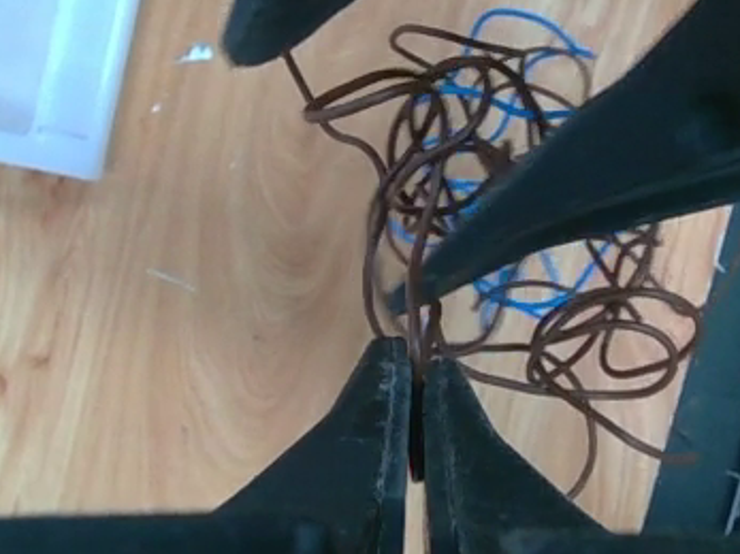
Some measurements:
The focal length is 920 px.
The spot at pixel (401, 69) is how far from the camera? 37.0 centimetres
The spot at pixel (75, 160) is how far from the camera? 35.0 centimetres
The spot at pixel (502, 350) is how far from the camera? 37.0 centimetres
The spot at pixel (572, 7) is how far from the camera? 36.4 centimetres
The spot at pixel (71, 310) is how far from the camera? 39.1 centimetres
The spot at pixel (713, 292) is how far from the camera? 36.5 centimetres
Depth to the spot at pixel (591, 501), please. 36.8 centimetres
